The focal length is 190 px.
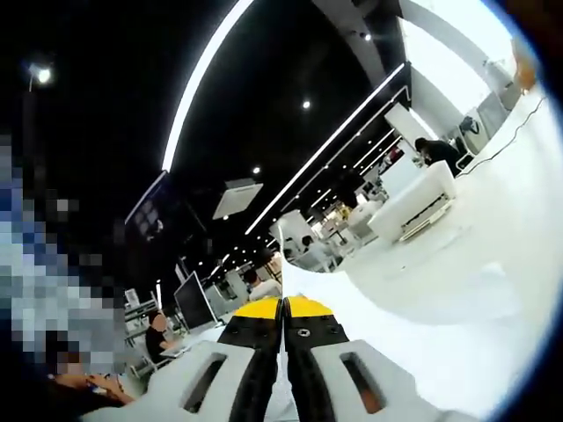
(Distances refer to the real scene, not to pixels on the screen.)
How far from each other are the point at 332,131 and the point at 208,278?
514.5 centimetres

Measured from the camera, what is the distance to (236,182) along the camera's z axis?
3.287 metres

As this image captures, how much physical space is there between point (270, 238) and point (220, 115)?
4.148 m

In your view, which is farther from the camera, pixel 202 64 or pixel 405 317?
pixel 202 64

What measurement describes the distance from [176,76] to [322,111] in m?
2.596

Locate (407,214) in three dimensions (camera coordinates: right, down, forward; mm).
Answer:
(507, 3, 627)

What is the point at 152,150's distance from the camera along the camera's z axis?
1848 mm

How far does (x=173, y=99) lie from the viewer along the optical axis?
1.495 meters

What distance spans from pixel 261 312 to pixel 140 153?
8.371 feet

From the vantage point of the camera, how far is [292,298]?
10.6cm

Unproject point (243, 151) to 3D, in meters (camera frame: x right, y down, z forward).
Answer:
(-0.646, -1.028, 2.929)

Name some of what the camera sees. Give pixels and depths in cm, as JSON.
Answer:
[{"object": "white bench", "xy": [413, 206], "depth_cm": 60.3}]

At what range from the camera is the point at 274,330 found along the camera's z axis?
74mm

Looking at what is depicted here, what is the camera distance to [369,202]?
2.414 meters

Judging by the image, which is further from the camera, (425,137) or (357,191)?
(425,137)

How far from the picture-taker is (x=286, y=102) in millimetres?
2481

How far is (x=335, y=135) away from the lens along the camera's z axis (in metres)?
3.872

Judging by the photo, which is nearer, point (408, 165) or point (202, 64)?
point (408, 165)
